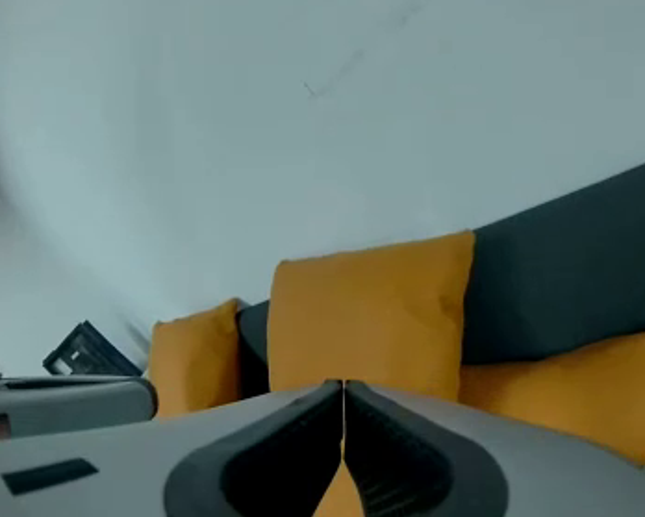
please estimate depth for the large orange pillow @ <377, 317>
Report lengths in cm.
about 35.1cm
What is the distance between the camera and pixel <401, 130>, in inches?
about 13.3in
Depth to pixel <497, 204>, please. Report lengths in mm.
about 342mm
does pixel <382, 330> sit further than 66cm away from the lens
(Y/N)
N
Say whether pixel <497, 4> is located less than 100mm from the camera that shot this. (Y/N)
N
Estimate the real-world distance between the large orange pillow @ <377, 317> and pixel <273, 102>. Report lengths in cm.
about 34.2cm
